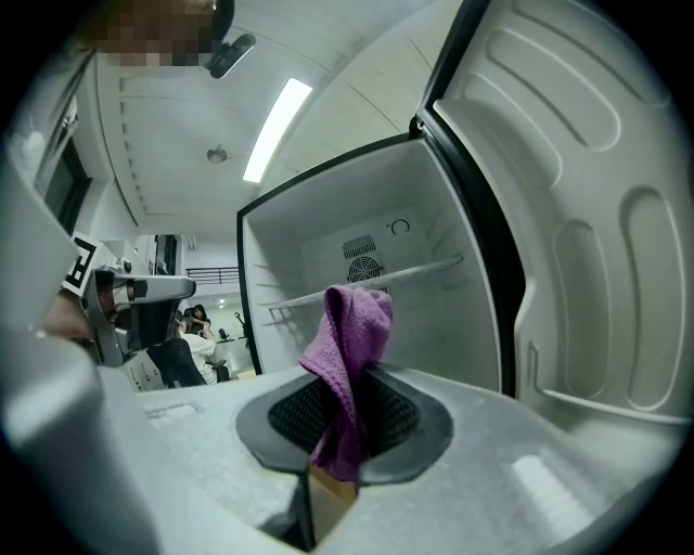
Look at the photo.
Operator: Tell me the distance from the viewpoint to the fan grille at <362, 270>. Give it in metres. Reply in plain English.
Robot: The distance between the lens and the fan grille at <362, 270> is 0.431 metres.
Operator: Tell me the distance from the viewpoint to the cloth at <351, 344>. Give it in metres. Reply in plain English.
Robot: The distance between the lens and the cloth at <351, 344> is 0.091 metres.
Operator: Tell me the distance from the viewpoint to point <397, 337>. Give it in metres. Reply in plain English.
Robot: The distance between the lens and point <397, 337> is 0.393 metres.
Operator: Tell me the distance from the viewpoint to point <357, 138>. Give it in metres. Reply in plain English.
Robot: The distance between the lens and point <357, 138> is 1.651 metres.
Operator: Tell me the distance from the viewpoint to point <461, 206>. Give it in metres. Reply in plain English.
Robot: The distance between the lens and point <461, 206> is 0.185 metres.
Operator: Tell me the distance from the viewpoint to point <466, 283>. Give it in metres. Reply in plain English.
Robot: The distance between the lens and point <466, 283> is 0.222 metres.
